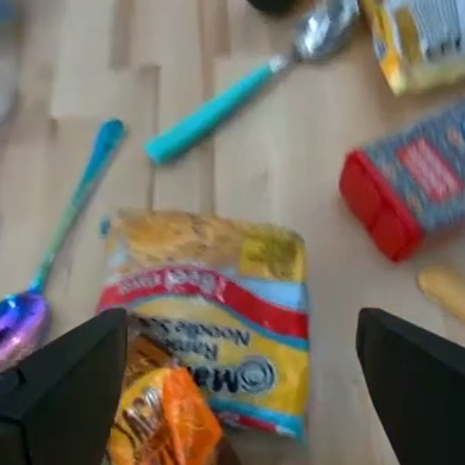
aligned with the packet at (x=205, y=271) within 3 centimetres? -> no
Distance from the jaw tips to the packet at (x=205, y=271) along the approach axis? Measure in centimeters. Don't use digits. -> thirteen centimetres
